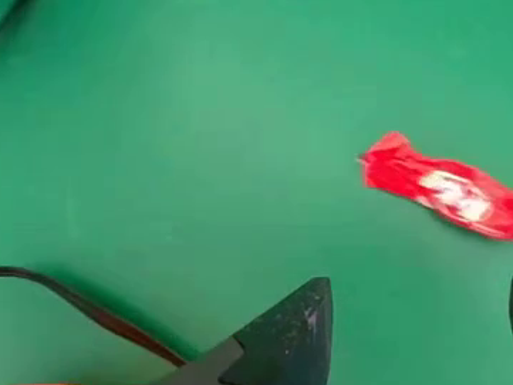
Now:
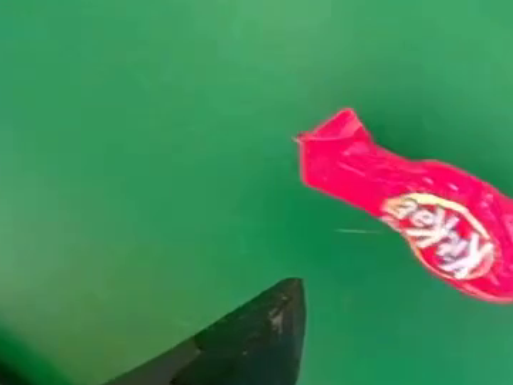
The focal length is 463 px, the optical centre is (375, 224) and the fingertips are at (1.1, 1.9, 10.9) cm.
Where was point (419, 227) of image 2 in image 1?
[443, 190]
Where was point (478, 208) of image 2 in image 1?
[476, 180]
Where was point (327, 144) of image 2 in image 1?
[383, 152]
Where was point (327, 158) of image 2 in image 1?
[382, 161]
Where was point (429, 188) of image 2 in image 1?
[445, 170]
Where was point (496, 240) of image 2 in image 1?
[492, 198]
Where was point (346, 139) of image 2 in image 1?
[394, 147]
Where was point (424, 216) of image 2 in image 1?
[445, 184]
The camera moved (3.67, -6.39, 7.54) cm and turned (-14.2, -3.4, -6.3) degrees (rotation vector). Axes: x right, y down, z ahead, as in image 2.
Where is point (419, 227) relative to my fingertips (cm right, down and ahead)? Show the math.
In image 1: (443, 190)
Lens distortion: small
Without the rotation = (443, 190) rotated by (14.2, 3.4, 6.3) degrees = (486, 79)
Disparity in y = 79 - 227 = -148 px
Pixels from centre = 79 - 224 = -145 px
Depth = (focal length * move down - pixels from centre * move ahead) / disparity = (463 * (-6.39) - (-145) * 7.54) / (-148) = (-2958.57 - (-1093.3)) / (-148) = -1865.27 / (-148) = 12.6 cm
Right of the camera = (x - centre x) * depth / focal length = (419 - 375) * 12.6 / 463 = 1.2 cm
Down from the camera = (y - centre y) * depth / focal length = (227 - 224) * 12.6 / 463 = 0.1 cm
From the fingertips = (right, down, depth) - fingertips = (1.2, 0.1, 12.6) - (1.1, 1.9, 10.9) = (0.1, -1.8, 1.7) cm
Would the fingertips close on that exact spot? no
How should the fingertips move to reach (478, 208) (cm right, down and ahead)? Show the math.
In image 1: (476, 180)
Lens distortion: small
Without the rotation = (476, 180) rotated by (14.2, 3.4, 6.3) degrees = (523, 72)
Disparity in y = 72 - 208 = -136 px
Pixels from centre = 72 - 224 = -152 px
Depth = (focal length * move down - pixels from centre * move ahead) / disparity = (463 * (-6.39) - (-152) * 7.54) / (-136) = (-2958.57 - (-1146.08)) / (-136) = -1812.49 / (-136) = 13.3 cm
Right of the camera = (x - centre x) * depth / focal length = (478 - 375) * 13.3 / 463 = 3.0 cm
Down from the camera = (y - centre y) * depth / focal length = (208 - 224) * 13.3 / 463 = -0.5 cm
From the fingertips = (right, down, depth) - fingertips = (3.0, -0.5, 13.3) - (1.1, 1.9, 10.9) = (1.9, -2.4, 2.4) cm
Would the fingertips close on that exact spot? no
